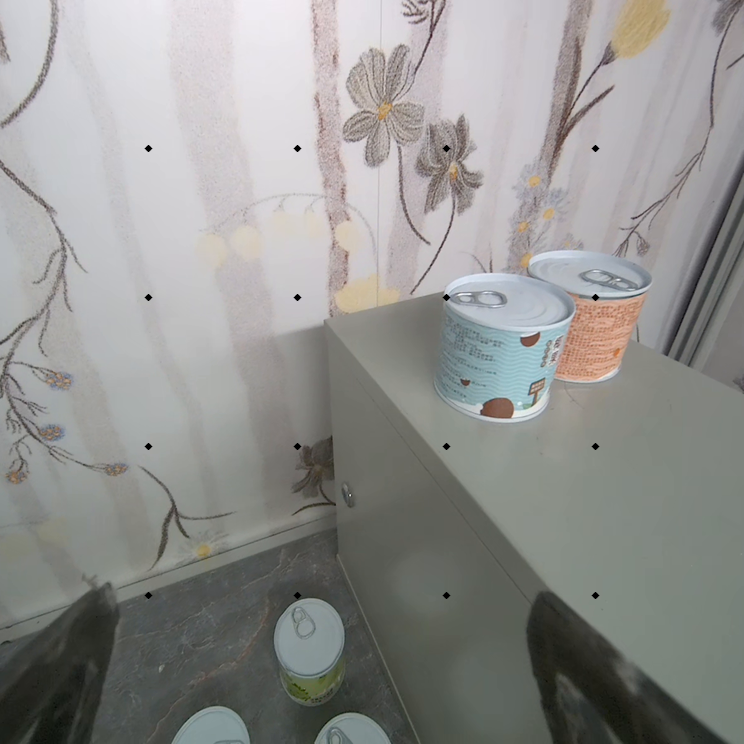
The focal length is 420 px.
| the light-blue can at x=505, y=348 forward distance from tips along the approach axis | 152 millimetres |
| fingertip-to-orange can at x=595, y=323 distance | 259 millimetres |
